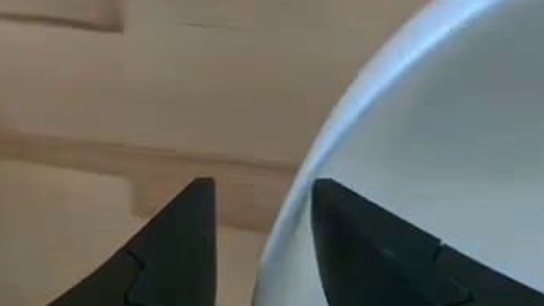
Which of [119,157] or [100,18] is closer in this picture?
[100,18]

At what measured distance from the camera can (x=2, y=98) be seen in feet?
0.48

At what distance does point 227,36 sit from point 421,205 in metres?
0.06

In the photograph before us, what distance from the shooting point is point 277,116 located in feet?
0.46

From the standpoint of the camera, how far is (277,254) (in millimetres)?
127

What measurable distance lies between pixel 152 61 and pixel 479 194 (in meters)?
0.09

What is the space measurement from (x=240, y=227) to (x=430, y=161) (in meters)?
0.06

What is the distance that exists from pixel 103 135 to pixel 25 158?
2.8 cm

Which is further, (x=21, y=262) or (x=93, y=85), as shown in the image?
(x=21, y=262)

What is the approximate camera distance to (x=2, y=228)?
0.17 m

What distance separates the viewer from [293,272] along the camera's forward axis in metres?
0.14

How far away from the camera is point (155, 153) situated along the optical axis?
0.15 m

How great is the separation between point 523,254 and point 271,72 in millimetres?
80

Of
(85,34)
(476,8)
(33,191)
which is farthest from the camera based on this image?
(33,191)

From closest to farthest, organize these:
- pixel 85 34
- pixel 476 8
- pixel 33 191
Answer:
1. pixel 476 8
2. pixel 85 34
3. pixel 33 191

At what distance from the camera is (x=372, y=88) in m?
0.12

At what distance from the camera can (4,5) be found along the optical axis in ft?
0.43

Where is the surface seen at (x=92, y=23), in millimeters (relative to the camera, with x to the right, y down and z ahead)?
(-47, -34, 132)

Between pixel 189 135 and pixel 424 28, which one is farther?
pixel 189 135

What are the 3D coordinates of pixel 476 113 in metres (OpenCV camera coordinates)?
(0.046, -0.009, 0.125)

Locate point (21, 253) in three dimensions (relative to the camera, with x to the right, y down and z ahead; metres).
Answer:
(-0.084, 0.034, 0.174)

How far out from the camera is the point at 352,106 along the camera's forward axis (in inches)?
4.73
